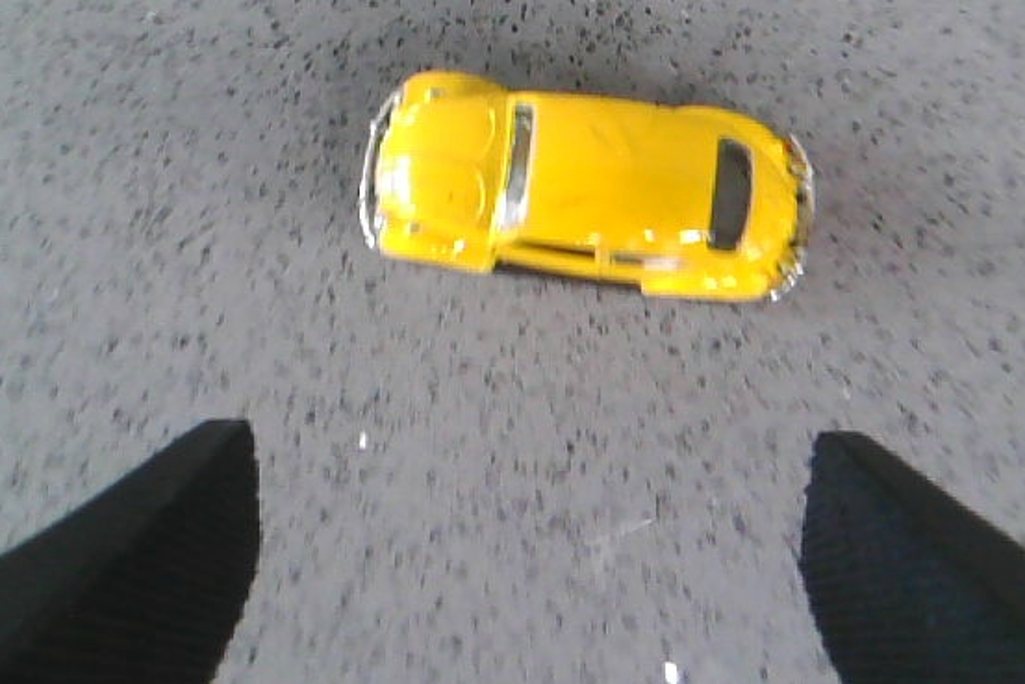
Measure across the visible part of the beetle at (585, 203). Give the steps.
True size ~ 4.3 cm
Edge pixels: (575, 277), (600, 97)
Apparent size = sqrt((600 - 575)**2 + (277 - 97)**2) = 182 px
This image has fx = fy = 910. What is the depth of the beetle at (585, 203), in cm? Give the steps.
Depth = focal length * true size / apparent size = 910 * 4.3 / 182 = 21.5 cm
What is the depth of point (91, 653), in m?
0.079
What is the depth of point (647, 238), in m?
0.208
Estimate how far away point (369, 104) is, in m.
0.247
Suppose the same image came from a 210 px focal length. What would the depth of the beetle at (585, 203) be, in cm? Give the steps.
Depth = focal length * true size / apparent size = 210 * 4.3 / 182 = 5.0 cm
